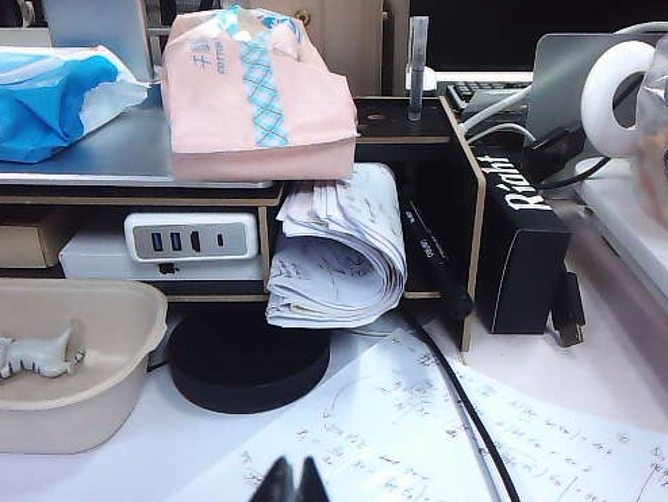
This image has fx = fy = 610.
Distance of point (375, 269) from the lens? -> 14.4 inches
Can you tell me whether point (363, 175) or point (285, 217) is closer to the camera? -> point (285, 217)
What's the depth to point (345, 313)? -> 14.0 inches
I'd like the distance from the camera to point (130, 265). -> 15.6 inches
Is point (129, 479) at a shallower depth than point (442, 245)? Yes or no? -> yes
Point (129, 479) and point (130, 265): distance? -> 5.3 inches
